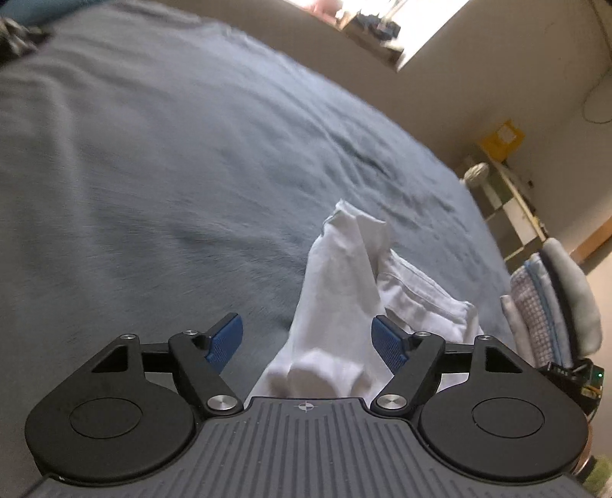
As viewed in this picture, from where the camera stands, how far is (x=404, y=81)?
130.4 cm

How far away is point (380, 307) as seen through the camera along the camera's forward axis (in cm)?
29.5

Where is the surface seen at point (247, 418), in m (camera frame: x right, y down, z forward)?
(-0.014, 0.037, 0.056)

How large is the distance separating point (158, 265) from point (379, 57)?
1.528 meters

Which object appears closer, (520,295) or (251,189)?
(251,189)

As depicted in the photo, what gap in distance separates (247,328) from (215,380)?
142 millimetres

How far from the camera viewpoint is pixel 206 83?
36.9cm

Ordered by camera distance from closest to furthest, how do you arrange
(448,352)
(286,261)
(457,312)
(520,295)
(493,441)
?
(493,441), (448,352), (286,261), (457,312), (520,295)

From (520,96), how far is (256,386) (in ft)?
6.735

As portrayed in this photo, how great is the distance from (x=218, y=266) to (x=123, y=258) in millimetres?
78

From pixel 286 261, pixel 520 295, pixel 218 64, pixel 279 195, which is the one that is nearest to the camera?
pixel 286 261

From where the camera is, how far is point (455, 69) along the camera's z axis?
1.213 m

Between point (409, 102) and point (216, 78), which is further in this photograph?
point (409, 102)

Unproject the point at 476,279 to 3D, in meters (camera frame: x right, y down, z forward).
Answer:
(0.361, 0.056, 0.542)

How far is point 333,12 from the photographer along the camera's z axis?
4.105 ft

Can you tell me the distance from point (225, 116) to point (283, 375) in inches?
12.71

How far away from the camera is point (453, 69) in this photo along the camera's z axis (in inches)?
47.86

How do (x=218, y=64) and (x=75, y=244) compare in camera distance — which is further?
(x=218, y=64)

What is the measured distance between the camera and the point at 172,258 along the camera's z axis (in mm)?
203

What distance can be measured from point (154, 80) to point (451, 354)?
1.443 ft

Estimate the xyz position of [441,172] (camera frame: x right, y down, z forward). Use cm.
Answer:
(44.6, -27.1, 86.5)

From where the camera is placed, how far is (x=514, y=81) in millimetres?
1179

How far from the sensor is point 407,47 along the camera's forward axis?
125.2cm
